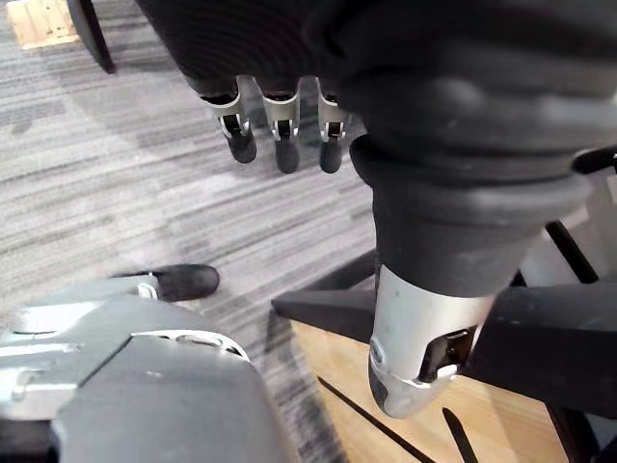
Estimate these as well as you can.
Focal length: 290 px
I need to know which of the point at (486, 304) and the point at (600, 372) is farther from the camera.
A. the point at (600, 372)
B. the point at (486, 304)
A
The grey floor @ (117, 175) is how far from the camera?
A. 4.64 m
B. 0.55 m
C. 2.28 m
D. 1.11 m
B
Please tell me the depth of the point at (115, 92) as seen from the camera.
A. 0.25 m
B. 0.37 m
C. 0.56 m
C
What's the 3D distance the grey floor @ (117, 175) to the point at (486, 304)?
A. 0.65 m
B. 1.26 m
A
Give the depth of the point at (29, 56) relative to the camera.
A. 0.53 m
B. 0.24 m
A
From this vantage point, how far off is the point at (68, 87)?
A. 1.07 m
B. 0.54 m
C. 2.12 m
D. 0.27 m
B
